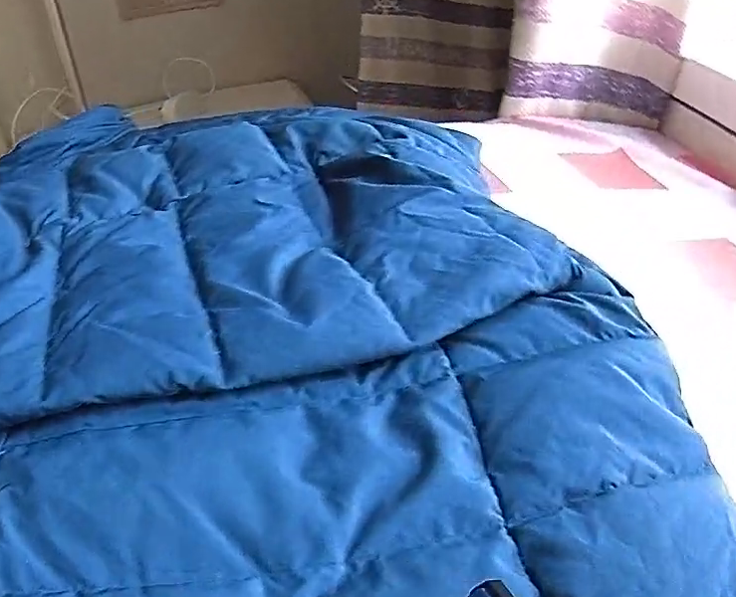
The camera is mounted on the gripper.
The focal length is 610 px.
**Question:** Check the photo: how much farther is the spot at pixel (655,27) than the large blue quilted jacket seen at (207,362)? Tell me briefly.
**Answer:** Close to 0.230m.

**Question:** Work out how much farther the spot at pixel (483,388) lies from the camera than the spot at pixel (313,553) does. Tell me briefly.
**Answer:** Around 0.041m, I think.

**Question:** Compute the depth of the spot at pixel (563,248) in camera coordinates. Answer in a sentence.
**Answer:** The depth is 0.208m.

**Question:** Along the viewing direction, how far away is the spot at pixel (213,205)? Answer in a sentence.
**Answer:** The spot at pixel (213,205) sits about 0.243m away.

**Question:** Estimate the camera's range to the spot at pixel (384,530). Tell me briefly.
**Answer:** About 0.131m from the camera.

**Question:** Measure how far the spot at pixel (563,248) and the large blue quilted jacket seen at (207,362) are from each other. Tell me briefly.
**Answer:** Estimated: 0.126m.

**Question:** What distance is the spot at pixel (115,456) from the camera at? Tell me briefly.
**Answer:** 0.147m, roughly.

